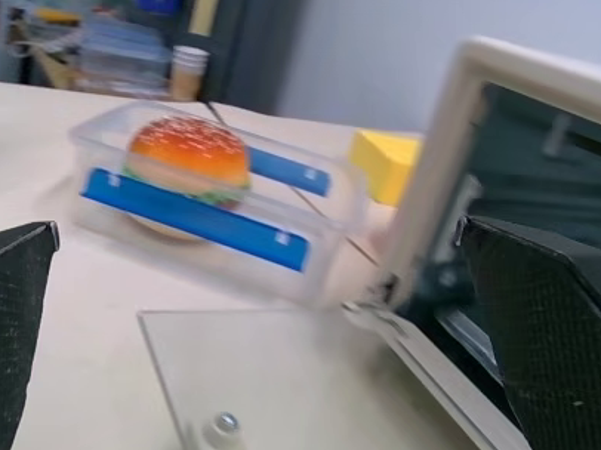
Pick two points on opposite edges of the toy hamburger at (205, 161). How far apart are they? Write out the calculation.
Real size ≈ 8.7 cm
Edges: (135, 137), (249, 176)
Apparent size = sqrt((249 - 135)^2 + (176 - 137)^2) = 120 px
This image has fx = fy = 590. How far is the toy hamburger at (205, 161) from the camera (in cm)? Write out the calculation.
Distance = focal length * real size / apparent size = 590 * 8.7 / 120 = 42.8 cm
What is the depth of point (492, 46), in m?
0.278
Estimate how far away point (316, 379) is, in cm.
32.7
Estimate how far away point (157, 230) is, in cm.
41.4
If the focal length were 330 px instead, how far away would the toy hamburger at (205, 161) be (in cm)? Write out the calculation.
Distance = focal length * real size / apparent size = 330 * 8.7 / 120 = 23.9 cm
